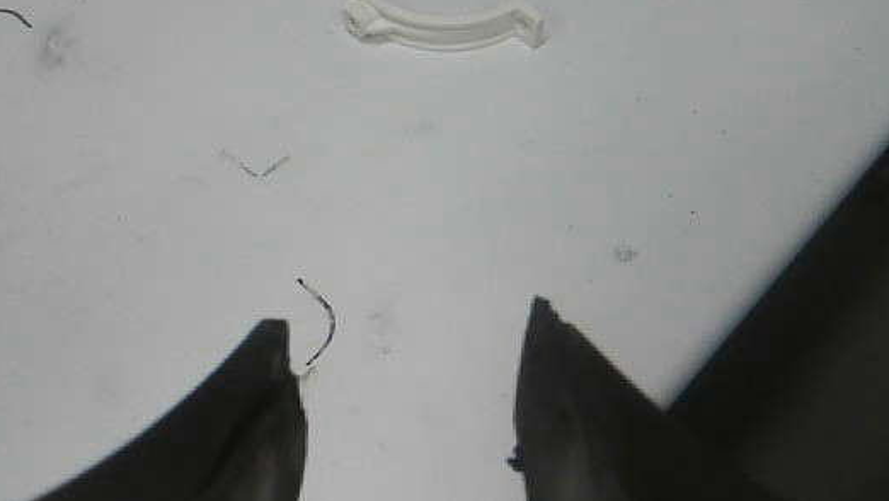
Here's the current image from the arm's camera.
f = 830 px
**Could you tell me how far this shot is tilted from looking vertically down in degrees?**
30

